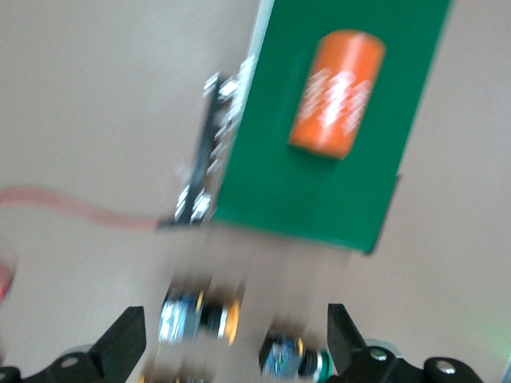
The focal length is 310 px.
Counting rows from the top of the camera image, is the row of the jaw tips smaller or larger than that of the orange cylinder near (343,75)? larger
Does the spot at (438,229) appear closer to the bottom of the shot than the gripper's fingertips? no
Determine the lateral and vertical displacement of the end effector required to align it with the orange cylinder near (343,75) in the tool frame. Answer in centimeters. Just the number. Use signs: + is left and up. -7.2, 14.3
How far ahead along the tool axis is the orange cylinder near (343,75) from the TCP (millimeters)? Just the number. 71
